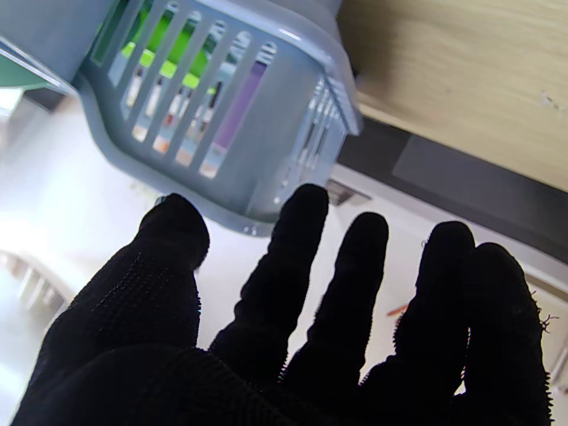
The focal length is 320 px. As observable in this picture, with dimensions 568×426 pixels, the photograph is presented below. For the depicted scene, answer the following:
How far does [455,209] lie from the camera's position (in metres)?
0.522

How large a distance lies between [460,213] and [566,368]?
0.825ft

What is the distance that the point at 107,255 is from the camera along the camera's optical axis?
0.882 metres

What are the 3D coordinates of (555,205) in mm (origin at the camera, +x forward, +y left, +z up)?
(442, -392, 12)

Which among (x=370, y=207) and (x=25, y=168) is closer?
(x=370, y=207)

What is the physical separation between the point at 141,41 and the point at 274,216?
0.523 ft

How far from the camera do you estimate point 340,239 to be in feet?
1.988

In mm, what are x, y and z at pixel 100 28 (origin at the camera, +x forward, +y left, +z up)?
(240, 131, 132)

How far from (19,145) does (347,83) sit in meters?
1.130

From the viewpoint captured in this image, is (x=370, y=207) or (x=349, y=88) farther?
(x=370, y=207)

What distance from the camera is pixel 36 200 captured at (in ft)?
3.145

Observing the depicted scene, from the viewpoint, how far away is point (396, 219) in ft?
1.870

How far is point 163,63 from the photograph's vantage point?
23.8cm

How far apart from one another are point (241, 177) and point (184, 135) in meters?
0.050

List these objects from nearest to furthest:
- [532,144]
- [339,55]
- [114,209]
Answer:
[339,55] → [532,144] → [114,209]

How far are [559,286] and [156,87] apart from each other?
0.549 metres

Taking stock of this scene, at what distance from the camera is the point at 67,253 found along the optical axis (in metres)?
0.932

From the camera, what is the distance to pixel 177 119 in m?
0.231

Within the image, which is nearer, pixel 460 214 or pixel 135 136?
pixel 135 136

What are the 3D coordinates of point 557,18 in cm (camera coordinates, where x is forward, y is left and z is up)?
(17.1, -15.2, 10.8)

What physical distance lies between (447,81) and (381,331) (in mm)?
415

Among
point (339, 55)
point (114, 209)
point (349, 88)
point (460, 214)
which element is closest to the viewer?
point (339, 55)

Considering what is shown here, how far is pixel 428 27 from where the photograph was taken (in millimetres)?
240
